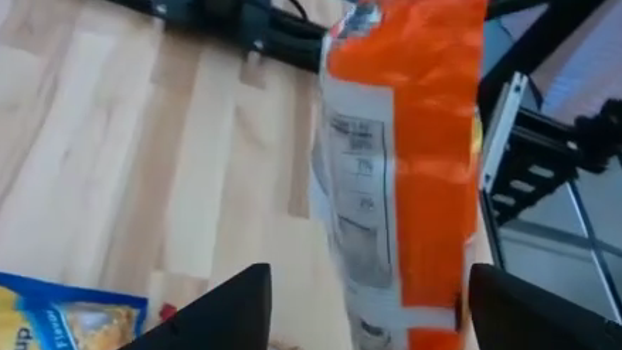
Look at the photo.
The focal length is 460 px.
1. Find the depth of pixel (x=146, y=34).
506 millimeters
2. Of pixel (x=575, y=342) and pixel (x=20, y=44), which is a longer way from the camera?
Pixel (x=20, y=44)
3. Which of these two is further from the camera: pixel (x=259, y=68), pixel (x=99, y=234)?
Pixel (x=259, y=68)
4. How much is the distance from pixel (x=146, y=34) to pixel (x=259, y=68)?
126 millimeters
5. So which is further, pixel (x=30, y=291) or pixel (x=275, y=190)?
Pixel (x=275, y=190)
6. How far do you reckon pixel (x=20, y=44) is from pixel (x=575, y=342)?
500 millimeters
